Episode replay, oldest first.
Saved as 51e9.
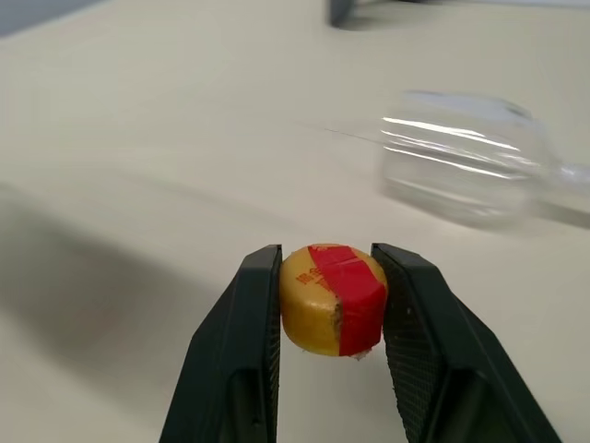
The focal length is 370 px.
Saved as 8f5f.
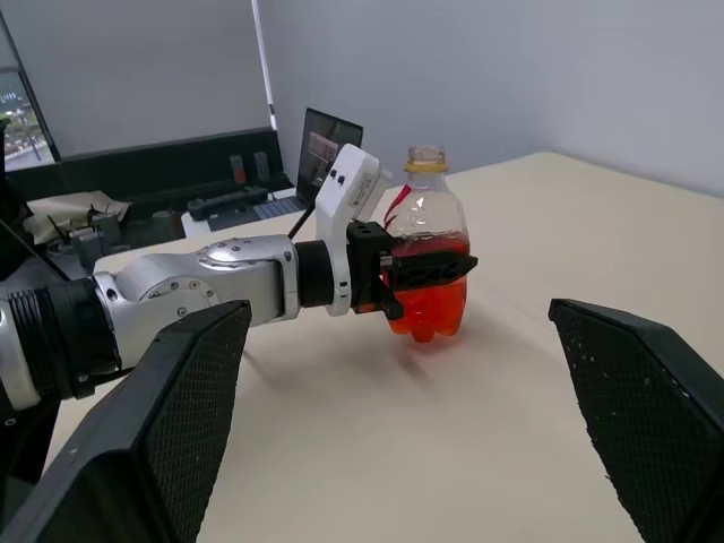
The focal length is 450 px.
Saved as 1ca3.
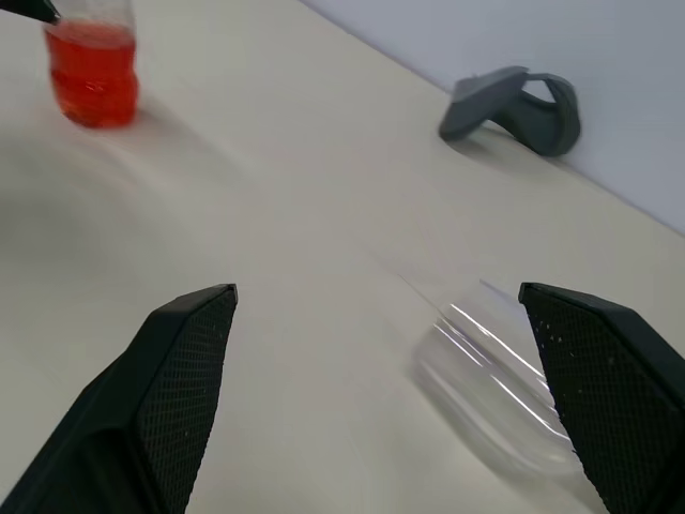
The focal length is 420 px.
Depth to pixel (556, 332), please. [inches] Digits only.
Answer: 3.5
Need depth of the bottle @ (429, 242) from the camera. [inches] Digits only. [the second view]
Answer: 12.8
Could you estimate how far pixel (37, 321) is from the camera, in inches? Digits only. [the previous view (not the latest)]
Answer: 9.0
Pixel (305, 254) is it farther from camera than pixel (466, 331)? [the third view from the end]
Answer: yep
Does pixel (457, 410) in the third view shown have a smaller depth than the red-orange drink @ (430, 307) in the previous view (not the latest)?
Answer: yep
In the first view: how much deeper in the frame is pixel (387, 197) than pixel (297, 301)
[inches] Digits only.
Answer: 7.2
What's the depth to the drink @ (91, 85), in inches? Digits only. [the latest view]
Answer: 12.5
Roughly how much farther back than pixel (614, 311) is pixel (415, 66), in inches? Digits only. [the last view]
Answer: 23.2
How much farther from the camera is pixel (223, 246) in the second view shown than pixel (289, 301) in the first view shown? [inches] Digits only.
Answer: 8.4
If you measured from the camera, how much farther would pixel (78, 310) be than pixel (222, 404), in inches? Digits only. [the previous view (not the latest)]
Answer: 6.2
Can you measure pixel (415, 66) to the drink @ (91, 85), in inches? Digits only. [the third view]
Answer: 19.6
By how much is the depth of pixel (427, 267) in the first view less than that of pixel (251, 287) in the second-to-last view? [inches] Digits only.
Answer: 8.4
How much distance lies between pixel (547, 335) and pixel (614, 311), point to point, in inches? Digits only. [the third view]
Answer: 0.7
